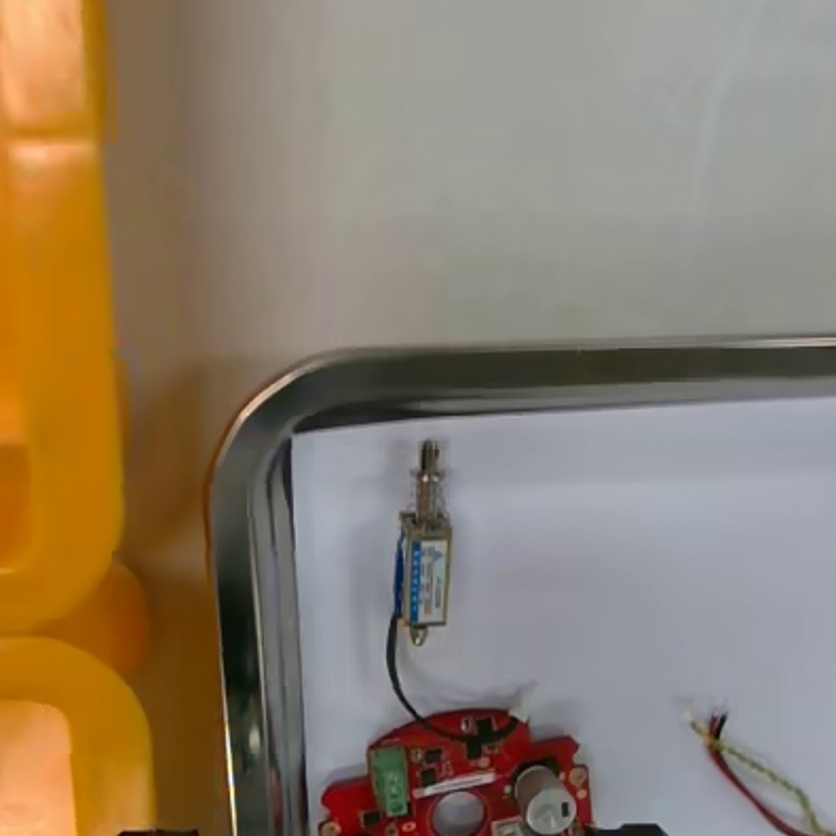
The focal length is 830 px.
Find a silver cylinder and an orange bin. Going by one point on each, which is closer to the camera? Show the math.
Silver cylinder: at (541, 801), depth ≈ 25.8 cm
Orange bin: at (45, 378), depth ≈ 14.9 cm
Comparison: 14.9 < 25.8
Closer to the camera: orange bin
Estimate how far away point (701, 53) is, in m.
0.22
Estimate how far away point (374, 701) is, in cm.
25.8
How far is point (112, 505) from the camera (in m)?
0.16
